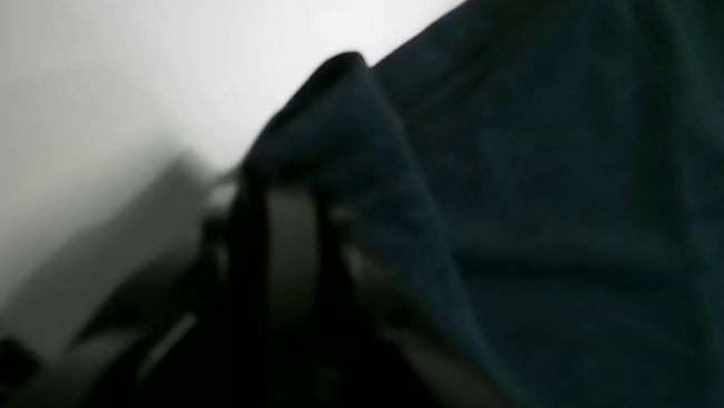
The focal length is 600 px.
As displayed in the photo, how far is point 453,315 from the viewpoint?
174 millimetres

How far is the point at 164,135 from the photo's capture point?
151 millimetres

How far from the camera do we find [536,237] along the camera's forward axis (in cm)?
19.9

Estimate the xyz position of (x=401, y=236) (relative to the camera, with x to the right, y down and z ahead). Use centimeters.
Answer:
(1.0, 0.9, 16.2)

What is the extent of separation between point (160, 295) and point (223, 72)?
0.300 feet

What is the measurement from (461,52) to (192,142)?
94 mm

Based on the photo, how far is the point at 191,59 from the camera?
0.156 meters

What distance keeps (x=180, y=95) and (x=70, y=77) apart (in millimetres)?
27

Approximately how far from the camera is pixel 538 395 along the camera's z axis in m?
0.196

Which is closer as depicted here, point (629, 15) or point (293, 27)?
point (293, 27)

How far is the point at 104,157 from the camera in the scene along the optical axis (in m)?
0.142

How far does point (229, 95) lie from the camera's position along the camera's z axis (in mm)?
161

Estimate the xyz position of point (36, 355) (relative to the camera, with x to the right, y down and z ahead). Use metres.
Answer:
(-0.077, 0.035, 0.130)

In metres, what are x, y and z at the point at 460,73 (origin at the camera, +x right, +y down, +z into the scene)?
(0.029, -0.040, 0.200)

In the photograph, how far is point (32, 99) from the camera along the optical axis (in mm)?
134

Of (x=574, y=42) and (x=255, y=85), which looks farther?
(x=574, y=42)

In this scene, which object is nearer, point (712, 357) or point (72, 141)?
point (72, 141)

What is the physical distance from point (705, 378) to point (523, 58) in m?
0.133

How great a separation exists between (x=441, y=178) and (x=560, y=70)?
64mm

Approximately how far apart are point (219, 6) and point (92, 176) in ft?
0.186

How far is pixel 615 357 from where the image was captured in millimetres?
215
